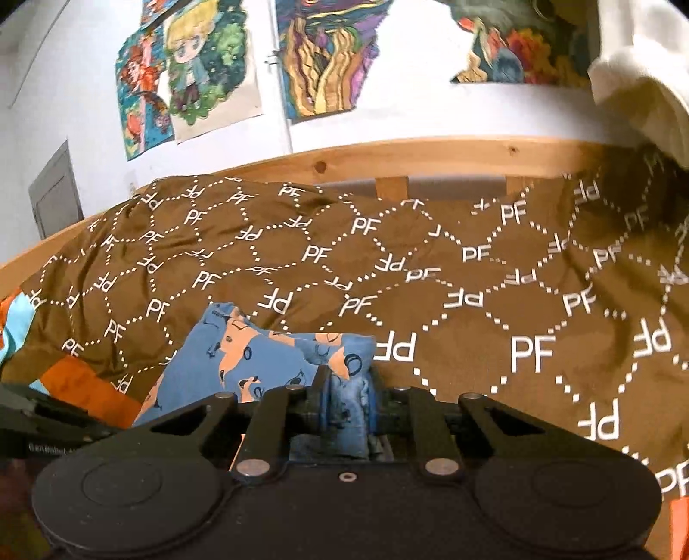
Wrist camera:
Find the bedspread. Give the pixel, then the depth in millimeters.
(495,302), 242 mm

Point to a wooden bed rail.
(431,157)

